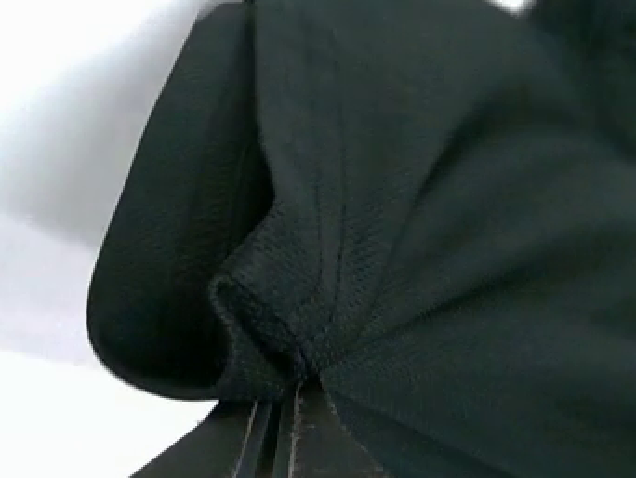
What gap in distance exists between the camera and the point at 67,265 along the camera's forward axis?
324 millimetres

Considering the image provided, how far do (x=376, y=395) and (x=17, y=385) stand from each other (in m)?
0.172

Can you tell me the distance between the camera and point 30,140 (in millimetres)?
301

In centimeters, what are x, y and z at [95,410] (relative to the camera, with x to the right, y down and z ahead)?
(-10.9, 8.4, 35.1)

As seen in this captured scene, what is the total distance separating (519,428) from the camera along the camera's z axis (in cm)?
30.0

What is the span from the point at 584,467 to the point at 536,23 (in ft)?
0.753

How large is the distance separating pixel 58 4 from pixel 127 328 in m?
0.190

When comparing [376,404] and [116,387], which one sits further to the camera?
[116,387]

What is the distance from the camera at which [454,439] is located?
0.291 meters

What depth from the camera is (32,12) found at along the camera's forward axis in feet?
0.945

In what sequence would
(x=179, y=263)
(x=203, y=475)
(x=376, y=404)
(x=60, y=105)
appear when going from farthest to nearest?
(x=60, y=105)
(x=376, y=404)
(x=179, y=263)
(x=203, y=475)

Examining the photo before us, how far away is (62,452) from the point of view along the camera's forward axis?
350 millimetres

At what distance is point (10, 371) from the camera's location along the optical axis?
12.81 inches

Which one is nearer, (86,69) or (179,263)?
(179,263)

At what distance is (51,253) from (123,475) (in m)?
0.128

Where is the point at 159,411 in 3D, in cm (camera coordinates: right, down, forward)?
(-8.2, 8.9, 36.8)

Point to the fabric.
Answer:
(508, 272)

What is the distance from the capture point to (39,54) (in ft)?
0.964
